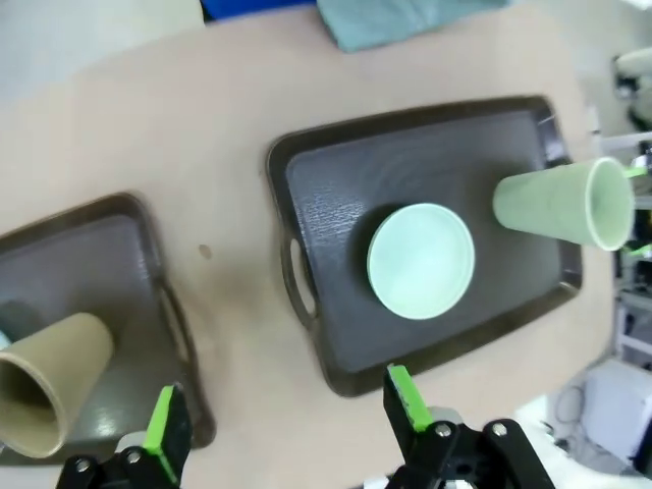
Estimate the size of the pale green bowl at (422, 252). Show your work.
Physical size ≈ 11.4 cm
Opposite edges: (420, 204), (420, 319)
Size in pixels = 319 − 204 = 115 px
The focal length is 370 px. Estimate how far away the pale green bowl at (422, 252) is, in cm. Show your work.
Distance from the camera = focal length × physical size ÷ size in pixels = 370 × 11.4 ÷ 115 = 36.7 cm
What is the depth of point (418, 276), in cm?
35.7
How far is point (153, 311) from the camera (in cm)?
35.9
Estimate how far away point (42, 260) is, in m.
0.329
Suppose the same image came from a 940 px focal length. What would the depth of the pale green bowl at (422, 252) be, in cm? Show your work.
Distance from the camera = focal length × physical size ÷ size in pixels = 940 × 11.4 ÷ 115 = 93.2 cm
